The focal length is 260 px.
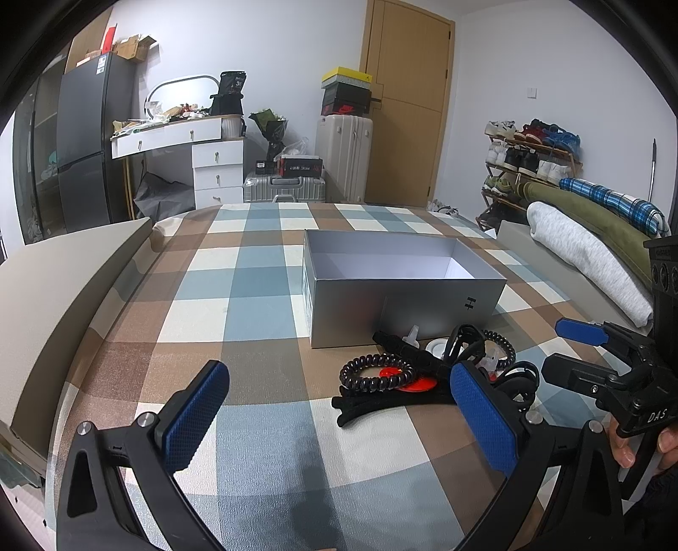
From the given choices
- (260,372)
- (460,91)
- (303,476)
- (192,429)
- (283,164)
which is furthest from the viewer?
(460,91)

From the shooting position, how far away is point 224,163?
4.597ft

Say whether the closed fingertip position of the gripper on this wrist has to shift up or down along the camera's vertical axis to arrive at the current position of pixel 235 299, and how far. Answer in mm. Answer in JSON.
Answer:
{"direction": "up", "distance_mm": 25}

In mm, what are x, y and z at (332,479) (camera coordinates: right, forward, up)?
(-4, 120, -108)

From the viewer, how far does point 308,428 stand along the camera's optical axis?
148mm

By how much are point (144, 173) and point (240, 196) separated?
3.230 feet

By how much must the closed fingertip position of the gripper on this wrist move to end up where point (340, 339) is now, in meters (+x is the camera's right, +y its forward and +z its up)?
(0.001, 0.077, -0.005)

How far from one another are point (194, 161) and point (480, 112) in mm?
2212

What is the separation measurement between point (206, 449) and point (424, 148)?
261.3 cm

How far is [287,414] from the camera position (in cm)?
15.5

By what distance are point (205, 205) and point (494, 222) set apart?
1954 mm

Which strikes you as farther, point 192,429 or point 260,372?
point 260,372

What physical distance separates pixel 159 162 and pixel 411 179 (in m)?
2.263

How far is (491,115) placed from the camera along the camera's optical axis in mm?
1467

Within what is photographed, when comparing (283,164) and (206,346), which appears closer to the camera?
(206,346)

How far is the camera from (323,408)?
6.38 inches

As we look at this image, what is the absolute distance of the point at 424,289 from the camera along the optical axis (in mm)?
195

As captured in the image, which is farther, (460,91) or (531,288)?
(460,91)

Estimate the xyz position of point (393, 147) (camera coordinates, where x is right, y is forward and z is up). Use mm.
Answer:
(480, 2053, 1268)

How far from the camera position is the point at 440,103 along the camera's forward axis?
1.873m

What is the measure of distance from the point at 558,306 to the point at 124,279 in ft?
2.019

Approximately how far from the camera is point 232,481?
4.27 inches

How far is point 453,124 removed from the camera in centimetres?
192.1

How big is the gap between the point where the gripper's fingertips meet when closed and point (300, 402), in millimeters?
60

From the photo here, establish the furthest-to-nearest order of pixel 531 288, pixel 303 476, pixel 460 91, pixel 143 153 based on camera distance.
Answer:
pixel 460 91, pixel 143 153, pixel 531 288, pixel 303 476

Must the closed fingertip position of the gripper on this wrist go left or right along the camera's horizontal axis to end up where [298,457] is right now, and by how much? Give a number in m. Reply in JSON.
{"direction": "left", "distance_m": 0.024}

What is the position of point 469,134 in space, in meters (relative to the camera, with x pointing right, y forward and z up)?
(1.127, 1.763, 1.349)
